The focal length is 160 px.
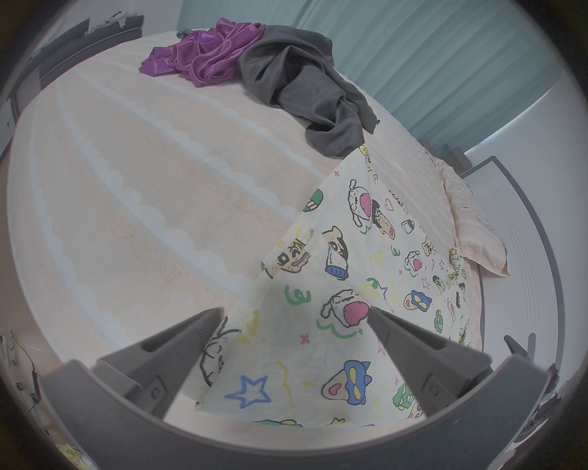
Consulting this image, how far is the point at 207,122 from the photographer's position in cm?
14.6

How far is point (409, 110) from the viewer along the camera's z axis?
88.4 centimetres

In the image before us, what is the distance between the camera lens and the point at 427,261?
0.759 feet

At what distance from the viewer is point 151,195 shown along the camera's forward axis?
9.9 centimetres

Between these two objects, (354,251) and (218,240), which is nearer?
(218,240)

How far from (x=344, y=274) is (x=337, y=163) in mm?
161

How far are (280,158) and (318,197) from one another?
63 millimetres

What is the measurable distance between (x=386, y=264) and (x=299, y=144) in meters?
0.19

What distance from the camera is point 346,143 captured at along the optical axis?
7.78 inches

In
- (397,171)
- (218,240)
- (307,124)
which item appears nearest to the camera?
(218,240)

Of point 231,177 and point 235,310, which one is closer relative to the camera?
point 235,310

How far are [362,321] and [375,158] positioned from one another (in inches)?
11.96

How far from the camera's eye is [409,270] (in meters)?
0.20

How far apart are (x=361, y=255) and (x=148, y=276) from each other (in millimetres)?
183

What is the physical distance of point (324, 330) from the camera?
0.349 ft

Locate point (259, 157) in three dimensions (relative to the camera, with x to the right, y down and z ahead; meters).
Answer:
(-0.036, -0.083, 0.157)

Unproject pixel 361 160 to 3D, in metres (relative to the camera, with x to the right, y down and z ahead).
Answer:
(0.093, -0.101, 0.192)

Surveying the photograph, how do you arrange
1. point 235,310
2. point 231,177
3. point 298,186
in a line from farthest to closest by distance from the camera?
point 298,186 → point 231,177 → point 235,310

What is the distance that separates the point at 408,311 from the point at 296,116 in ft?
1.07

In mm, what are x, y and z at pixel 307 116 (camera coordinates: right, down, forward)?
(22, -173, 198)

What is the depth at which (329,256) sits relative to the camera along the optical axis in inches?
5.29

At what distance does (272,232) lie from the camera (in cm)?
13.3

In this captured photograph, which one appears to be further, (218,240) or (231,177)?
(231,177)
